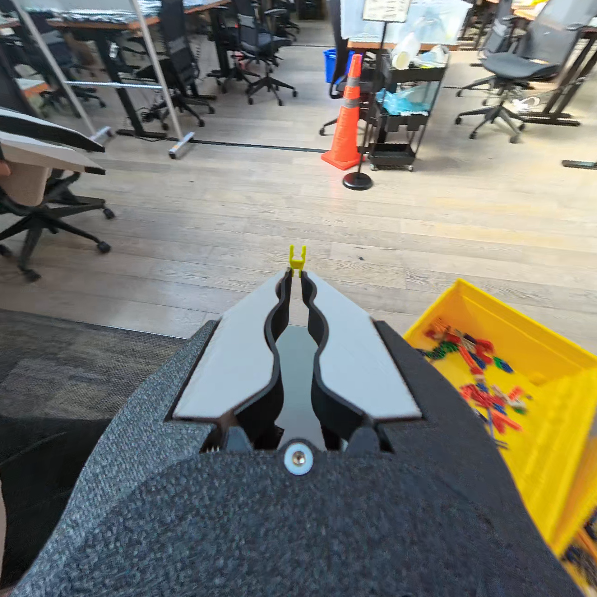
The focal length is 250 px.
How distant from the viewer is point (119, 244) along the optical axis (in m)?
1.655

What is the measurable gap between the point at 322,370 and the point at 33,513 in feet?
1.006

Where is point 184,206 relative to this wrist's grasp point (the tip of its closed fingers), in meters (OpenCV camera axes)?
(-0.866, -0.688, 1.757)

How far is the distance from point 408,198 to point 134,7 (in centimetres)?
232.9

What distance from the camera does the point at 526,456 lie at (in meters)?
0.331

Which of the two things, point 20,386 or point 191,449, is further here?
point 20,386

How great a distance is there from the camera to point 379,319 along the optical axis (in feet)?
4.237

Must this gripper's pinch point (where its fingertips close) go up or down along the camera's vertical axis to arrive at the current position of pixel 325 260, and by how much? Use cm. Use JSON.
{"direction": "up", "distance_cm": 22.1}

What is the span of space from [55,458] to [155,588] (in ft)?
1.077

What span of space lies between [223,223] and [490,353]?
1.715 meters

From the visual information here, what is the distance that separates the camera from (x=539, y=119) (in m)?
2.757

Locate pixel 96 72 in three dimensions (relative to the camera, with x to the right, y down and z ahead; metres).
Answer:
(-3.286, -3.670, 4.069)

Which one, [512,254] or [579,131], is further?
[579,131]

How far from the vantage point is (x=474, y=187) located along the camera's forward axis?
6.622 ft

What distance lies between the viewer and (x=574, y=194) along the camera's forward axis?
1956 mm

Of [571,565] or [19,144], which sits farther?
[571,565]

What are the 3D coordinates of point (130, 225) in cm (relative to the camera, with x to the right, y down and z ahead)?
(-119.1, -51.9, 177.5)

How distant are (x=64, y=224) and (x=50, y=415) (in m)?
1.136

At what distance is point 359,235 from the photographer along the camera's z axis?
5.535 feet

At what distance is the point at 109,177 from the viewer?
2.170 m

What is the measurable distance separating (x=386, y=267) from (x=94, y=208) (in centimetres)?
202.7

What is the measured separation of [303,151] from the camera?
7.967 ft

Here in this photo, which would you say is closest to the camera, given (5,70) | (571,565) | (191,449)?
(191,449)

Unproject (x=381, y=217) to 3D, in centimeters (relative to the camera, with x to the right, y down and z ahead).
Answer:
(59.4, -58.5, 180.3)

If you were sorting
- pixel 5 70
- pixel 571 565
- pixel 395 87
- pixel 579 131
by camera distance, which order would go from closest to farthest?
pixel 571 565, pixel 5 70, pixel 395 87, pixel 579 131

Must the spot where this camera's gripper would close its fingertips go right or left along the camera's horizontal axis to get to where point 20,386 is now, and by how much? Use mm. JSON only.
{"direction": "left", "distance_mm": 1234}

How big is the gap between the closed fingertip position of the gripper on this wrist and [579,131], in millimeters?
4281
